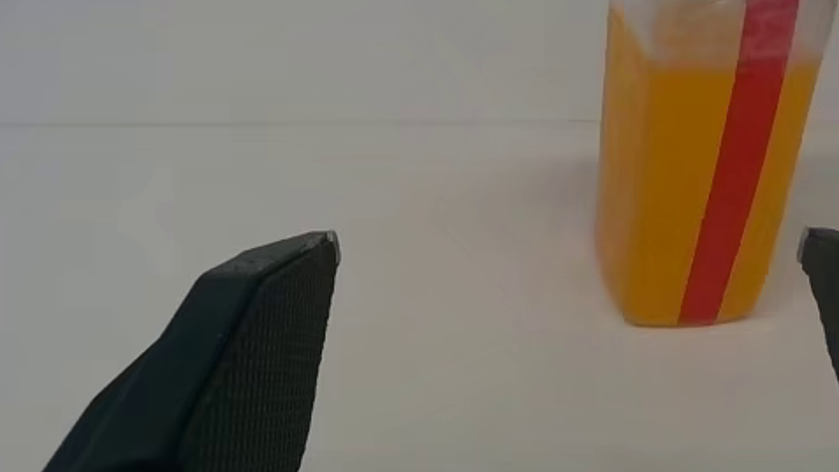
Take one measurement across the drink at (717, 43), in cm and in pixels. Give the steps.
Real size: about 5.3 cm
Opposite edges: (607, 21), (821, 65)
Size in the image = sqrt((821 - 607)^2 + (65 - 21)^2) = 218 px
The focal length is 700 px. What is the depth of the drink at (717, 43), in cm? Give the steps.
Distance from the camera = focal length * real size / size in the image = 700 * 5.3 / 218 = 17.0 cm
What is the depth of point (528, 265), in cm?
22.3
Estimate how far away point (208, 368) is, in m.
0.063
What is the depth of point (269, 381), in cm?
7.5
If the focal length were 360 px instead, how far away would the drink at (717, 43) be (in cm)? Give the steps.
Distance from the camera = focal length * real size / size in the image = 360 * 5.3 / 218 = 8.8 cm
